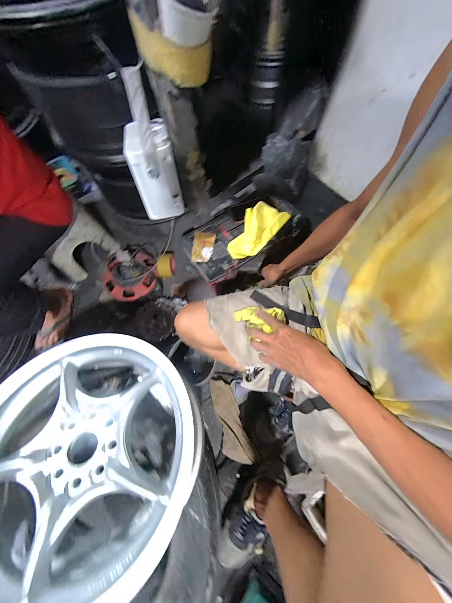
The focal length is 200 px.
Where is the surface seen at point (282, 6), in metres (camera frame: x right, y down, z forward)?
(0.139, -0.732, 0.506)

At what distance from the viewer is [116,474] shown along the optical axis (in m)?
0.33

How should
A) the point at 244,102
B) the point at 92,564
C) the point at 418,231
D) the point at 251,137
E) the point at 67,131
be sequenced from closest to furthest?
the point at 418,231 → the point at 92,564 → the point at 67,131 → the point at 244,102 → the point at 251,137

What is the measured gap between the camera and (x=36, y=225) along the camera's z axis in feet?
1.81

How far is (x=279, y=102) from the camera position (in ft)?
3.05

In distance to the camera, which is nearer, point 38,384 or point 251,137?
point 38,384

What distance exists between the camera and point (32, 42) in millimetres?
436

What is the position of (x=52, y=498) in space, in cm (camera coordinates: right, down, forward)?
(-28.0, 31.7, 32.3)

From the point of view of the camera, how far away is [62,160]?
33.15 inches

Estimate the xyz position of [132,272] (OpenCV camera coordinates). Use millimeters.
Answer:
(-335, -101, 718)

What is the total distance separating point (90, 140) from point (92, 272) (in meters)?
0.48

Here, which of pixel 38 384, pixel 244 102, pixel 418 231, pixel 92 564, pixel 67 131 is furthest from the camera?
pixel 244 102

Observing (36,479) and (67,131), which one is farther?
(67,131)

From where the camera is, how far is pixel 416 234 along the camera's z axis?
204mm

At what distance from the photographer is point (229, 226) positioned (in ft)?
2.31

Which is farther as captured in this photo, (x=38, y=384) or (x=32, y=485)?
(x=38, y=384)

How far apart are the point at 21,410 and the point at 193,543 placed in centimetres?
44.4

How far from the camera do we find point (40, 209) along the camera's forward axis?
1.767 ft

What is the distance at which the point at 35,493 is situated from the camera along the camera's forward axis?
328mm

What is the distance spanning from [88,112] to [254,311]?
71.4 centimetres

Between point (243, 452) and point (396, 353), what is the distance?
54.9cm

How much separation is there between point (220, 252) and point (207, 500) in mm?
638

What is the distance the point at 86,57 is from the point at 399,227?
2.501 feet
